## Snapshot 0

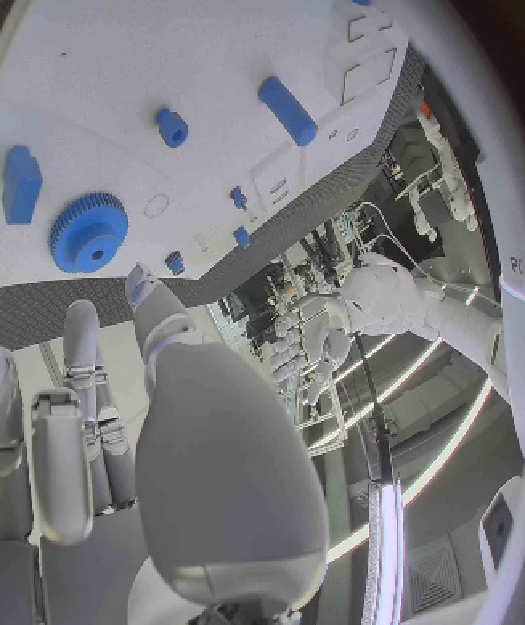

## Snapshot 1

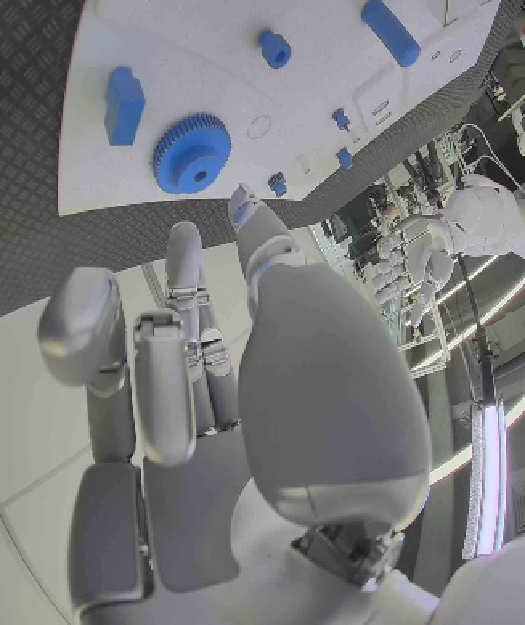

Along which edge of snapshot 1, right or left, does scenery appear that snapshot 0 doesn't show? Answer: Left
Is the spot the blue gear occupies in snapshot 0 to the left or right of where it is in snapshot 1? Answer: Left
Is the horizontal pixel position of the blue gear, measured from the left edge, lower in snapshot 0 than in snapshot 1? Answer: Yes
